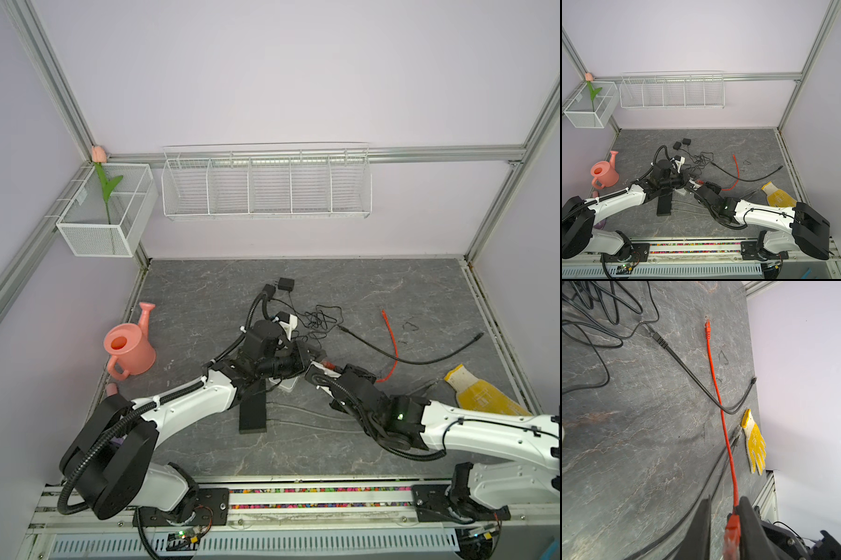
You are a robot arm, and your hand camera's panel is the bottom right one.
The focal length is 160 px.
I'm aiming for the yellow glove seen at (755, 445): left or right from here? Tell me briefly. Right, judging by the image.
In gripper-forward terms, how far away is the yellow glove seen at (755, 445) from the tips (cm)? Tell me briefly. 36.9 centimeters from the fingertips.
